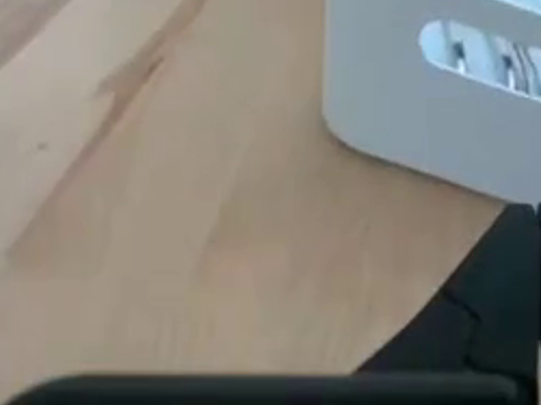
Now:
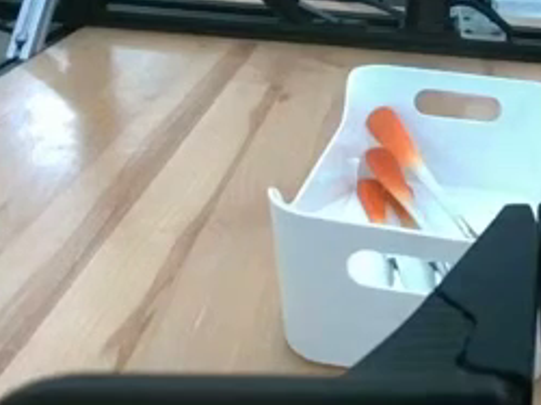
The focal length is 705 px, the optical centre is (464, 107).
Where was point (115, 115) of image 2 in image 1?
out of view
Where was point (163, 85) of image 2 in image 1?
out of view
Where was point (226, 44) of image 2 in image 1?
out of view
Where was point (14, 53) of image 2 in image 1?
out of view
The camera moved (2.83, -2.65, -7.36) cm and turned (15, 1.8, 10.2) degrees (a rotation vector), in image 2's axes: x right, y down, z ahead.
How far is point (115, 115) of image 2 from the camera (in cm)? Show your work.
In image 1: out of view, so can't triangulate
Depth by eye ≈ 52.8 cm
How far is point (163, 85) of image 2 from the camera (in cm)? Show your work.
In image 1: out of view, so can't triangulate
Depth by eye ≈ 58.9 cm
